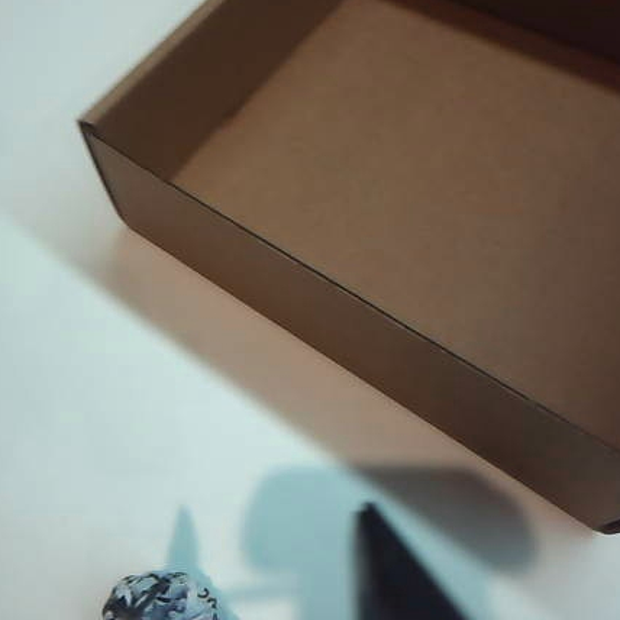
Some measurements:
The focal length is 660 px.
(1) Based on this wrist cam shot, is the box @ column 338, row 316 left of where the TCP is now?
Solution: nope
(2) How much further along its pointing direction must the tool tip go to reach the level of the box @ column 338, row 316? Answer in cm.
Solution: Something like 10.0 centimeters.
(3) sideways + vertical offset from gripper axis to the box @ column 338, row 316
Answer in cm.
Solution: Move 3.9 centimeters to the right and 3.4 centimeters down.
